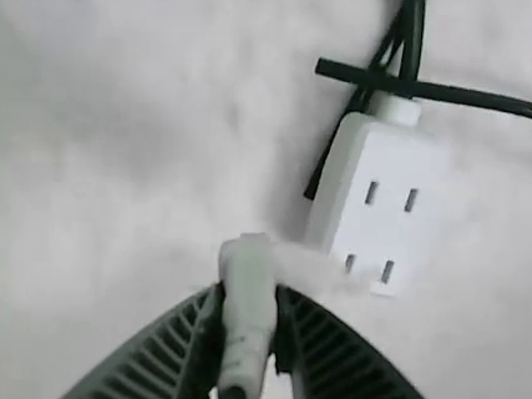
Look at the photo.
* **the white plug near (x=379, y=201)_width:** 4 cm
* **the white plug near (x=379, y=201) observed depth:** 17 cm
